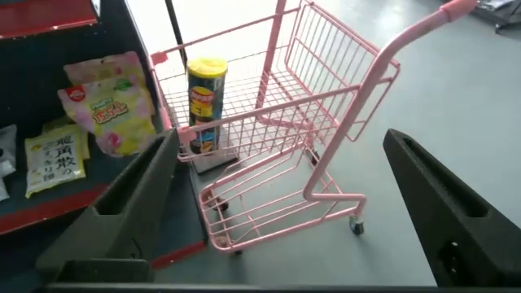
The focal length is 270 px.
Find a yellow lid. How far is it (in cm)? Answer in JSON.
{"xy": [205, 67], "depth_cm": 44.5}
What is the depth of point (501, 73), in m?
1.968
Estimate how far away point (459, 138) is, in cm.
157.6
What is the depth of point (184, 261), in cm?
108.9
